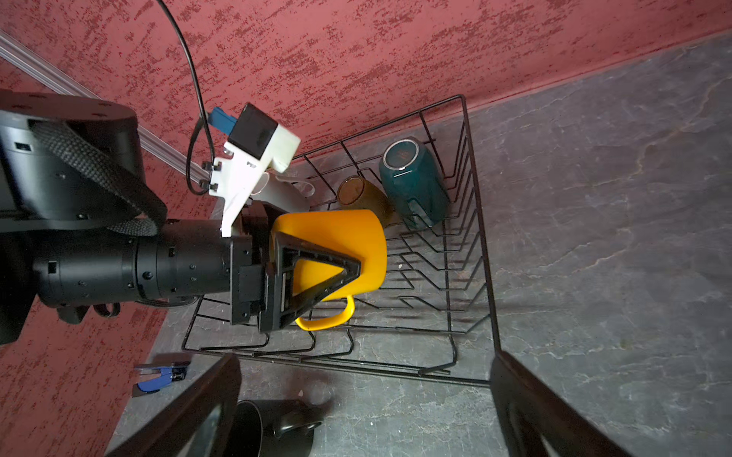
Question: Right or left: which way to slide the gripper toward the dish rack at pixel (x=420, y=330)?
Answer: right

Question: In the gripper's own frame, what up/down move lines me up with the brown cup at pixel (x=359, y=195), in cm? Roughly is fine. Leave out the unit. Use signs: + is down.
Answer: 5

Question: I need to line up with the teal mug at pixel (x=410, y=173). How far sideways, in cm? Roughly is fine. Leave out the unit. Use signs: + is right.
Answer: 6

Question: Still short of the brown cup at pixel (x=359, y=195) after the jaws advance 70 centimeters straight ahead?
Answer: No.

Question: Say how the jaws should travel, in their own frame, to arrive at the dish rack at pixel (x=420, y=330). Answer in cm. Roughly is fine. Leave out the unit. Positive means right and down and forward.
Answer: 8, 20, 19

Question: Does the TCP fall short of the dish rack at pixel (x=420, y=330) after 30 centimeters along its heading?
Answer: No.

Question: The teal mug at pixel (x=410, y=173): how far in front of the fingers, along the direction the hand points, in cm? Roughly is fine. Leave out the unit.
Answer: 24

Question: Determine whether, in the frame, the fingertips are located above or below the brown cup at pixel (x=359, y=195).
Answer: Below.

